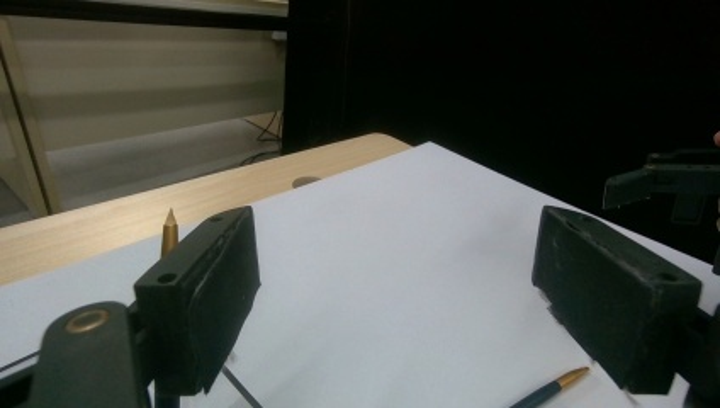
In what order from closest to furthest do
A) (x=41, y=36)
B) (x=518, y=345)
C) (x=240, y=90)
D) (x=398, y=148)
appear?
(x=518, y=345)
(x=398, y=148)
(x=41, y=36)
(x=240, y=90)

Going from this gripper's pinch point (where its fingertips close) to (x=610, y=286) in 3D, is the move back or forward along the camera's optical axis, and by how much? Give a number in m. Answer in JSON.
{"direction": "back", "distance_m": 0.049}

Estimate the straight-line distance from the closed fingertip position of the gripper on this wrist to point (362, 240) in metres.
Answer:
0.243

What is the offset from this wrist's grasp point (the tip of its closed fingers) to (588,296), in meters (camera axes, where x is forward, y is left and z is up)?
(-0.043, -0.034, -0.010)

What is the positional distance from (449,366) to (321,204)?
8.16 inches

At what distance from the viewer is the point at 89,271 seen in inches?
10.22

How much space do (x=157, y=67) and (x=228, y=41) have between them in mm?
326

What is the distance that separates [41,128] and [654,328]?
1.516 metres

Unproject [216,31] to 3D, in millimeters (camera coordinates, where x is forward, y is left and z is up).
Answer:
(1468, 577, 694)

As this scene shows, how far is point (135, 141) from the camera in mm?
1731

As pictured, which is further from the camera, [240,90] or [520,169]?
[240,90]

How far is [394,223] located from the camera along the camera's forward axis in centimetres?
39.1

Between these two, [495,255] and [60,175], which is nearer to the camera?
[495,255]

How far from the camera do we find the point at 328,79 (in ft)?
4.792

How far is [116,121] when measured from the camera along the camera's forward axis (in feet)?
4.295

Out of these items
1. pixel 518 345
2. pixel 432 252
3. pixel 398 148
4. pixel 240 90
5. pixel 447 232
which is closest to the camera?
pixel 518 345

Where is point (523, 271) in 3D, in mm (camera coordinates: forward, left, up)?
(363, -162, -66)

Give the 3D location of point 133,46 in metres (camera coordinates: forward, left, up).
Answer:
(1.246, 0.774, 0.538)

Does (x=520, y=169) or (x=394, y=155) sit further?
(x=520, y=169)

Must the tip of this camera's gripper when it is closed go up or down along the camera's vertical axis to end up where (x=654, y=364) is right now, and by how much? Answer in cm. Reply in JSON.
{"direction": "down", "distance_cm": 1.8}

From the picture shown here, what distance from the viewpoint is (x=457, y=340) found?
10.73 inches

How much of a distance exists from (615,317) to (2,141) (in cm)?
151.1

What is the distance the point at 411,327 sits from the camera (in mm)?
274

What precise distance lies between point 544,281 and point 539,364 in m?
0.226

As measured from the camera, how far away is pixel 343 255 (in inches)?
13.01

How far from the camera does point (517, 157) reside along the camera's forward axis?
4.000ft

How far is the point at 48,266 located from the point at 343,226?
0.241 meters
